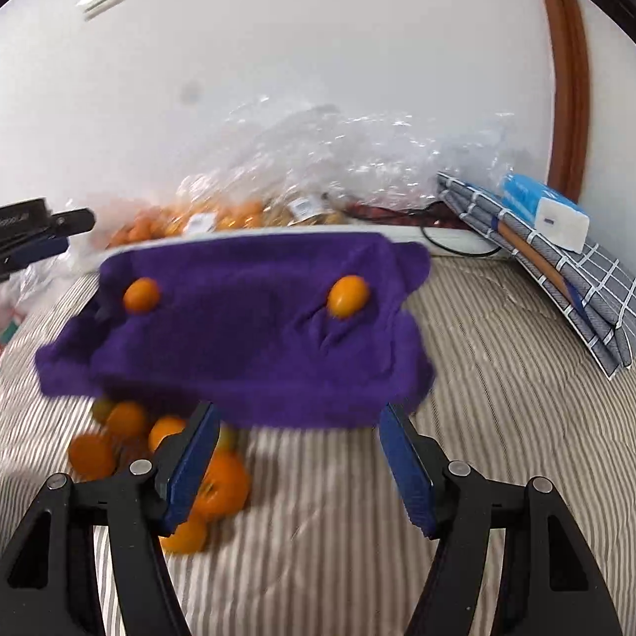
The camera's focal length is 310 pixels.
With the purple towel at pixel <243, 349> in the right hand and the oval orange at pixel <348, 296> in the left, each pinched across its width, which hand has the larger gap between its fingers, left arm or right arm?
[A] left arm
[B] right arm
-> B
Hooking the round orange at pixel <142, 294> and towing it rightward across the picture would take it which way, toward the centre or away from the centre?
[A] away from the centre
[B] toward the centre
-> B
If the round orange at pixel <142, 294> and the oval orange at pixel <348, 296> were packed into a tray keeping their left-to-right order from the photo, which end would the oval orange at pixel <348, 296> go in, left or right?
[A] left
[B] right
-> B
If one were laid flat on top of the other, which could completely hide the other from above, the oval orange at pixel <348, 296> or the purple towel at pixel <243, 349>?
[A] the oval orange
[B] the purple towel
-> B
